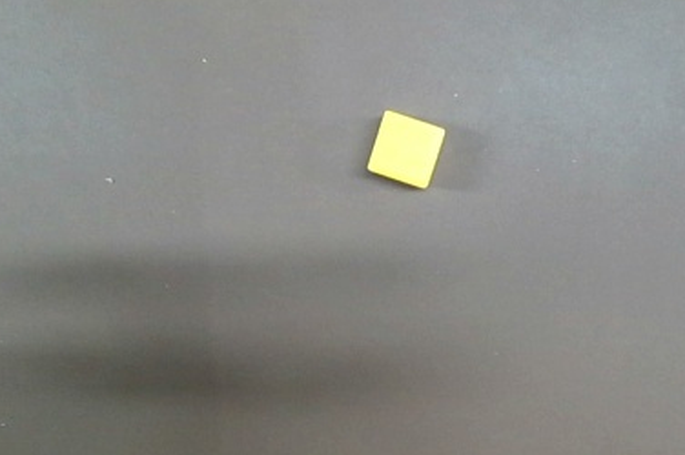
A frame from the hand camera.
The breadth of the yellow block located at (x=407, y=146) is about 52 millimetres.
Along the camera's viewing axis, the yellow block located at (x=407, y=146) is 576 millimetres out.
